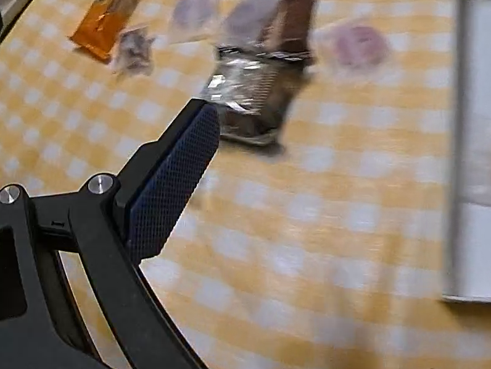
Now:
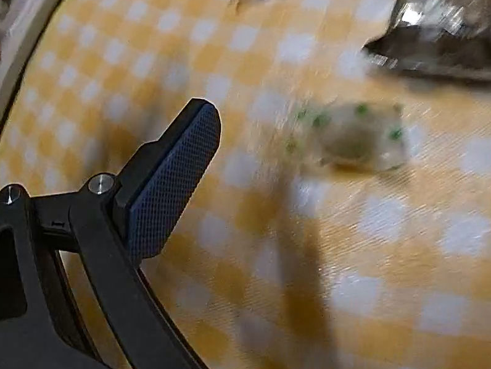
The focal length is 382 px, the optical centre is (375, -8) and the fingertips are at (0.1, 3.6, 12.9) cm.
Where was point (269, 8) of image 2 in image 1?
[137, 81]
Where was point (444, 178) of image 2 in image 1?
[224, 206]
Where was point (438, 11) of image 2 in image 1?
[229, 94]
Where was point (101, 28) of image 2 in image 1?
[23, 77]
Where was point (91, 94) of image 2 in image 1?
[14, 124]
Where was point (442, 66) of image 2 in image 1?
[228, 131]
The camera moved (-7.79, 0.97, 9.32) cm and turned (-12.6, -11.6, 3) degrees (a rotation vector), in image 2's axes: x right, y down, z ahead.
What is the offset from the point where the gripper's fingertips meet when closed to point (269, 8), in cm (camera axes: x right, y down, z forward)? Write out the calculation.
Match in image 1: (137, 81)
Lens distortion: too large to triangulate
Depth ≈ 24.1 cm
Right of the camera = (x − centre x) × depth / focal length = (269 − 375) × 24.1 / 382 = -6.7 cm
Down from the camera = (y − centre y) × depth / focal length = (8 − (-8)) × 24.1 / 382 = 1.0 cm
From the fingertips = (right, down, depth) − fingertips = (-6.7, 1.0, 24.1) − (0.1, 3.6, 12.9) = (-6.8, -2.6, 11.2) cm
Between the fingers? no
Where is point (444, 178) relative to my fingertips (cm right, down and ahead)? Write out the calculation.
Match in image 1: (224, 206)
Lens distortion: too large to triangulate
Depth ≈ 15.7 cm
Right of the camera ≈ 3.2 cm
Down from the camera ≈ 8.5 cm
From the fingertips = (right, down, depth) − fingertips = (3.2, 8.5, 15.7) − (0.1, 3.6, 12.9) = (3.1, 4.9, 2.8) cm
Between the fingers? no
